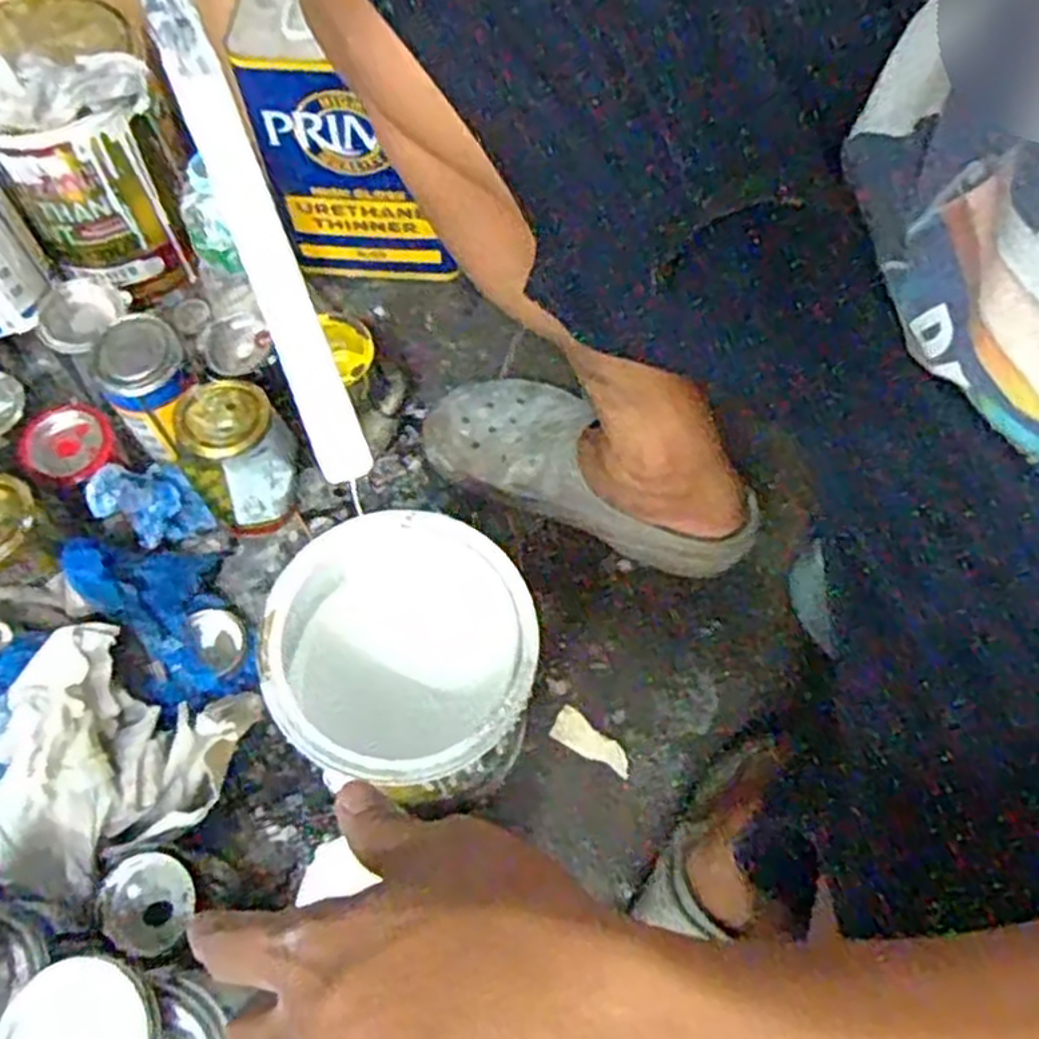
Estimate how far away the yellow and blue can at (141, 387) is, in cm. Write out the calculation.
Edges: (152, 314), (153, 459)
Actual size ≈ 12.1 cm
Size in pixels = √((153 − 152)² + (459 − 314)²) = 145 px
Focal length ≈ 900 px
Depth = focal length × actual size / size in pixels = 900 × 12.1 / 145 = 75.1 cm
